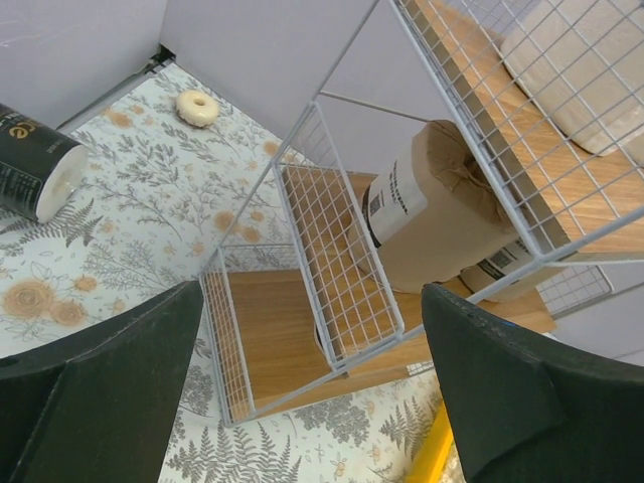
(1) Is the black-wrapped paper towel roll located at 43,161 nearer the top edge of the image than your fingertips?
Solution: yes
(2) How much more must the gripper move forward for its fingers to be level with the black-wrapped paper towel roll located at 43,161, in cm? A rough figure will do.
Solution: 24
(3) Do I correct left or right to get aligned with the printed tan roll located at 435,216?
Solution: right
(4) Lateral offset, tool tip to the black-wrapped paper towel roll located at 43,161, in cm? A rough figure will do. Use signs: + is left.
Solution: +28
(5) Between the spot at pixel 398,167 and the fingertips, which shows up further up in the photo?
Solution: the spot at pixel 398,167
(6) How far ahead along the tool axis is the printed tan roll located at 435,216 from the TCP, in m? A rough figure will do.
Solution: 0.10
